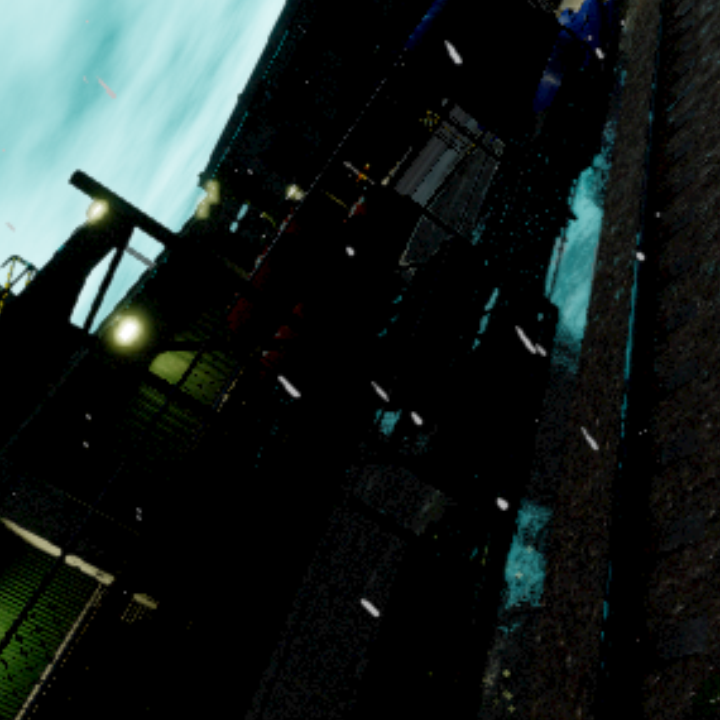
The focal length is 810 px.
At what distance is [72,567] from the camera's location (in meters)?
13.5

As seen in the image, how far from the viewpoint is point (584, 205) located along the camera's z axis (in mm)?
11275

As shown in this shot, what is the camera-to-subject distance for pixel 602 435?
645 cm

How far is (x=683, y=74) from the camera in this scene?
10193 millimetres

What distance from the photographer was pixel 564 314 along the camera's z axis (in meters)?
9.38

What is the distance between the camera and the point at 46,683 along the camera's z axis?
1242cm

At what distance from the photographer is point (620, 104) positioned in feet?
42.1

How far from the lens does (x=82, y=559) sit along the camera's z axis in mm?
13478
